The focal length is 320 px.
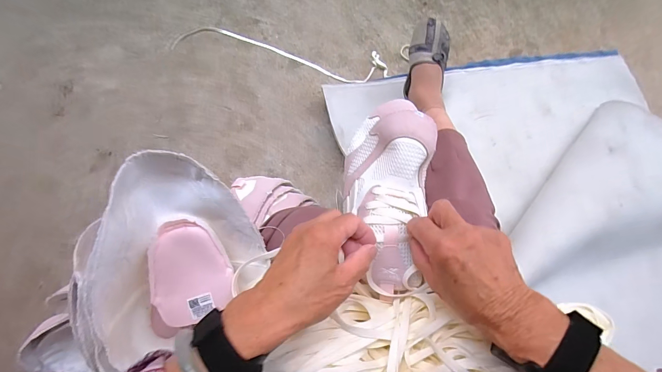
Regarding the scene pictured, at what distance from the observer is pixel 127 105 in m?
0.805

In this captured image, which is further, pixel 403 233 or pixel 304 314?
pixel 403 233

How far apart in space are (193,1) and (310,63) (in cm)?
40.4

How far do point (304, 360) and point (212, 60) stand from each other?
810 mm

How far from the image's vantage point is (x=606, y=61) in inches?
31.96

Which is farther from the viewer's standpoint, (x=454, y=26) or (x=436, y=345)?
(x=454, y=26)

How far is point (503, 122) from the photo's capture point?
769 millimetres

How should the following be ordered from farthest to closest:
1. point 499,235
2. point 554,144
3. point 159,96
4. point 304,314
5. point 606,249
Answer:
1. point 159,96
2. point 554,144
3. point 606,249
4. point 499,235
5. point 304,314

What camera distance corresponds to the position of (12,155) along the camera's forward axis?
82.9 cm

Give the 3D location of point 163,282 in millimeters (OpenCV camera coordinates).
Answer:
(-172, 99, 326)

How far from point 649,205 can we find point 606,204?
0.368ft

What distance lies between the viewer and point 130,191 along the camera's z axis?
10.91 inches

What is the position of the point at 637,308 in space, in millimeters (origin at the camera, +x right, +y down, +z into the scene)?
(631, 251, 654)

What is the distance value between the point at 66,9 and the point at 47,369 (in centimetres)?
99.6

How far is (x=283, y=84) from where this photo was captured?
0.825 metres

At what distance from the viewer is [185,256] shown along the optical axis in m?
0.332

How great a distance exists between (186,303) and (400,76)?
699mm

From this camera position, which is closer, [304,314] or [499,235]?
[304,314]

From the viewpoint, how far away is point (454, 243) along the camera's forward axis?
271 mm

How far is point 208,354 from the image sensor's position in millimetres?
215

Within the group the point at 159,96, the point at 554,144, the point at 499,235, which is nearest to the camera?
the point at 499,235

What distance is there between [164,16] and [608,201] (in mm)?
1169

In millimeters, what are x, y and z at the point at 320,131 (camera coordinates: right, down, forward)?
(-27, -136, 790)
